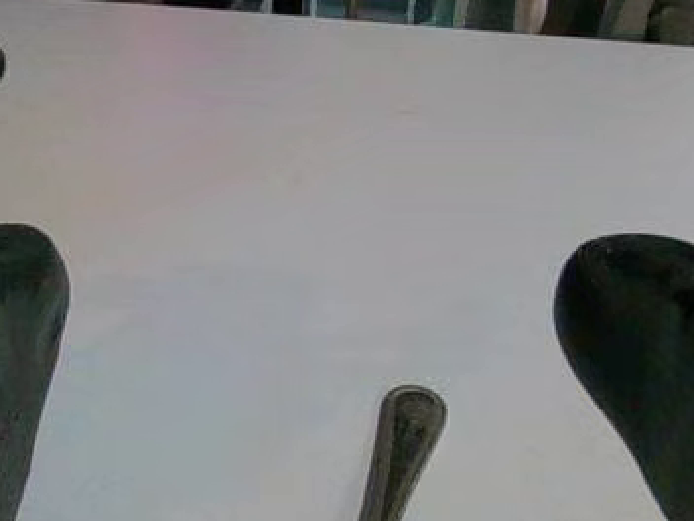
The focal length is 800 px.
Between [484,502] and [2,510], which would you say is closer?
[2,510]

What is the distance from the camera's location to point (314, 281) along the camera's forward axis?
332mm

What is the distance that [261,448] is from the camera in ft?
0.817

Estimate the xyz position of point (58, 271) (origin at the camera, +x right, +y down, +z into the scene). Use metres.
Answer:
(-0.036, 0.001, 0.098)

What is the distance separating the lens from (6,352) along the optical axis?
0.262ft

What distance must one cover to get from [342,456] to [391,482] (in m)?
0.018

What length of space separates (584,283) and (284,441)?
0.546 ft

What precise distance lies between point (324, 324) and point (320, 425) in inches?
2.15

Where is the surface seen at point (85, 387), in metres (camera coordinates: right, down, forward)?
(-0.088, 0.043, 0.263)

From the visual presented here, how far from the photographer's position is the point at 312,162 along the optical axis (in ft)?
1.427

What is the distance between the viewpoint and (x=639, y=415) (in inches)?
3.71

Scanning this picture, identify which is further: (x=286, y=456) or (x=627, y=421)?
(x=286, y=456)

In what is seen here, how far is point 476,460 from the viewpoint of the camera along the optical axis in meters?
0.254

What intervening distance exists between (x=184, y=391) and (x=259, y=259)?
0.296 ft

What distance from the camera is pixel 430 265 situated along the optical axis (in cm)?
35.1

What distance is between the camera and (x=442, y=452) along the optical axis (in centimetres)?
25.6

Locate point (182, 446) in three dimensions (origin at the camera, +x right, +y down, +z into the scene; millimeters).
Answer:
(-51, 57, 246)

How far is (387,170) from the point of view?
0.433 meters

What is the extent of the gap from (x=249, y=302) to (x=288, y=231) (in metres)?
0.060

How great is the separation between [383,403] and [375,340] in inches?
1.46
